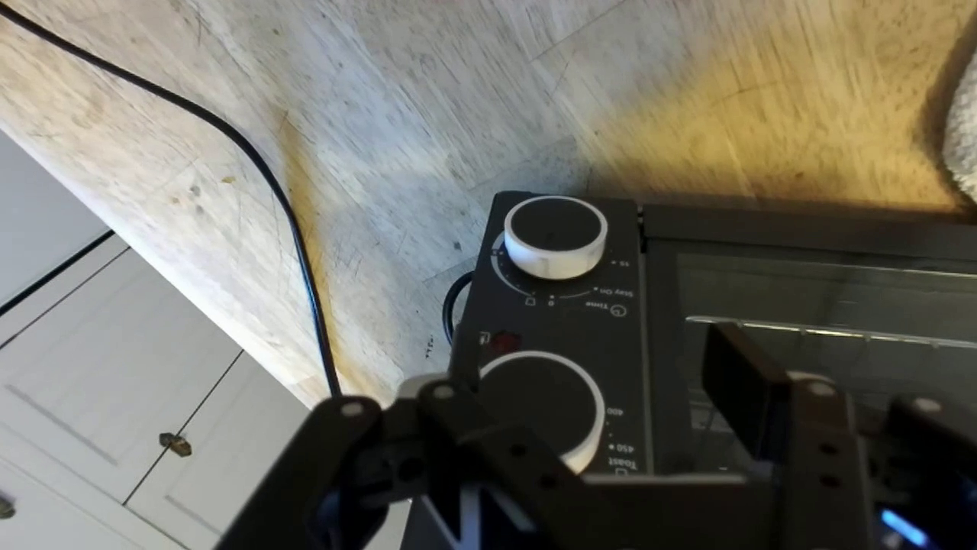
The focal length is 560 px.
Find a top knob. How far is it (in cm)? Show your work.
Pixel: (554, 224)
Edges: (504, 237), (605, 237)
Apparent size = 605 - 504 = 101 px
Actual size ≈ 4.0 cm
Depth = focal length * actual size / apparent size = 560 * 4.0 / 101 = 22.2 cm
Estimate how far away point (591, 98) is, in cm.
26.8
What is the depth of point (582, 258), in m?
0.22
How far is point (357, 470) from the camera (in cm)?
10.5
